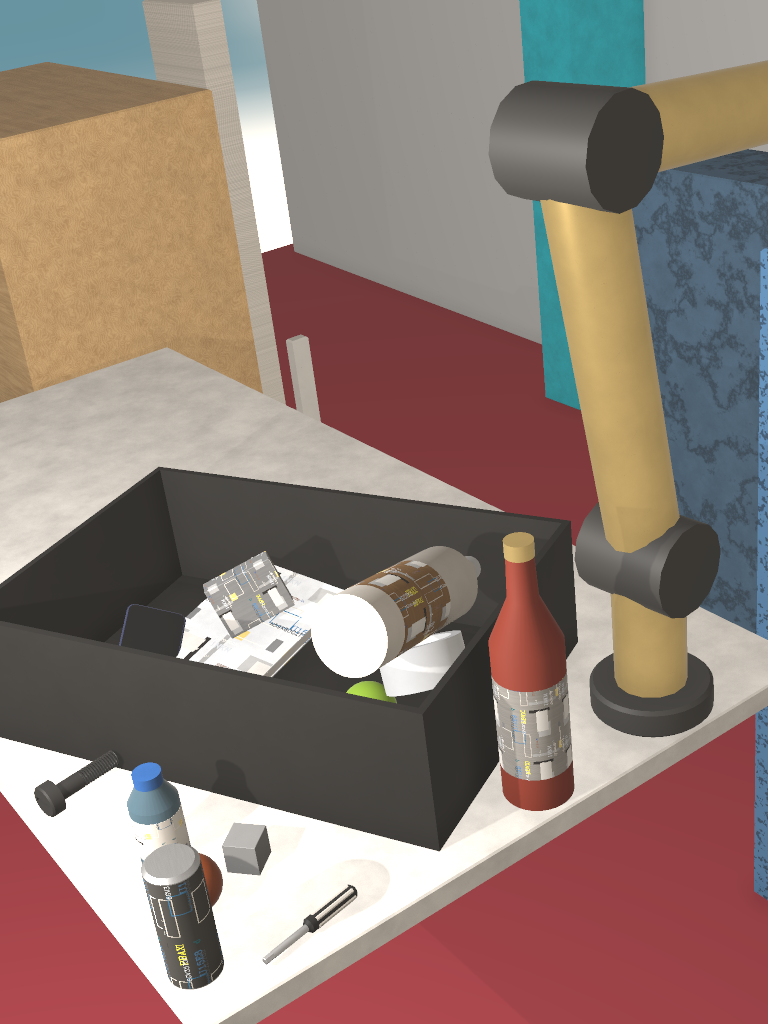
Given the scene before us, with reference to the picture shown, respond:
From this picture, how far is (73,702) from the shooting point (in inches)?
60.95

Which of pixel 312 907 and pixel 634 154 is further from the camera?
pixel 312 907

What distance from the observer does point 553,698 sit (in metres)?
1.36

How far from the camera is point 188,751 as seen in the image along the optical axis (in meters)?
1.49

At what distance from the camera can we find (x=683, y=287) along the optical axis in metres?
2.96

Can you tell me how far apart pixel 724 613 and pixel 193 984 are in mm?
2222

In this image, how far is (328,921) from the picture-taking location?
1.31m

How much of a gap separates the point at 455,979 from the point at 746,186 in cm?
161.5

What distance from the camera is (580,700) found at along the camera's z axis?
5.177ft

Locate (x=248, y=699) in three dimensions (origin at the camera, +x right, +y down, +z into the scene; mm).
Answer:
(-139, 193, 1408)

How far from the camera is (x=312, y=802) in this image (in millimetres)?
1436

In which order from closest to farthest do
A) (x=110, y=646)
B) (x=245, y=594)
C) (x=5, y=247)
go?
(x=110, y=646), (x=245, y=594), (x=5, y=247)

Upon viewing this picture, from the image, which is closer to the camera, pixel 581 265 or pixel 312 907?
pixel 581 265

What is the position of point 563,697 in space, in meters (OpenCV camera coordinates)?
(0.180, 0.186, 1.371)

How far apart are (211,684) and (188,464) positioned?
916 mm

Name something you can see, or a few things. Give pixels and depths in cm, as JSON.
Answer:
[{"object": "cube", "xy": [246, 848], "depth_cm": 136.6}, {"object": "bottle", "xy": [530, 688], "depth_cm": 134.6}]

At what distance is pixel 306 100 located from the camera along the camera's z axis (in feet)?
19.41

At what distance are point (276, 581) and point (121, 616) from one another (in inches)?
10.96
